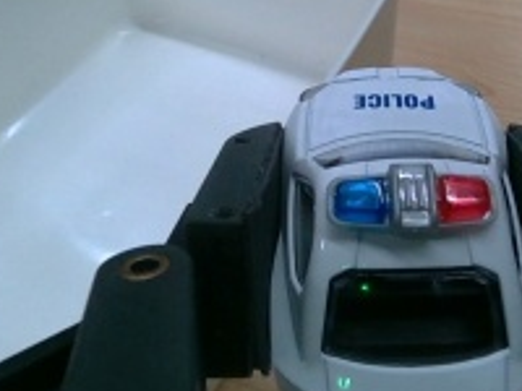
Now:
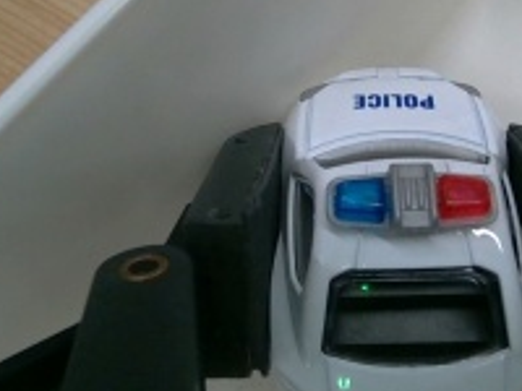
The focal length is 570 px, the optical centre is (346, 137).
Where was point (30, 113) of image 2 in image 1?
out of view
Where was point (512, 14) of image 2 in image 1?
[134, 41]
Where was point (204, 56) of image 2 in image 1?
out of view
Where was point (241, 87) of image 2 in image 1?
out of view
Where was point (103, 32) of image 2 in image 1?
out of view
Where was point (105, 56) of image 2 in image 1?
out of view
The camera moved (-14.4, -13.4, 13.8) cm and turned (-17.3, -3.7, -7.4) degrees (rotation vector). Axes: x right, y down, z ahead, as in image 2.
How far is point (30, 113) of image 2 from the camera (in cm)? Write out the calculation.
Same point in image 1: out of view, so can't triangulate
Estimated depth ≈ 6.8 cm
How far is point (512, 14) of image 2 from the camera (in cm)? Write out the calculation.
Same point in image 1: (134, 41)
Lens distortion: small
Corrected for the turn = (134, 41) rotated by (17.3, 3.7, 7.4) degrees = (181, -175)
Shift in x = 181 - 512 = -331 px
Pixels from centre = 181 - 346 = -165 px
Depth = (focal length · move right - pixels from centre · move ahead) / shift = (570 · (-14.4) - (-165) · 13.8) / (-331) = (-8208 - (-2277)) / (-331) = -5931 / (-331) = 17.9 cm
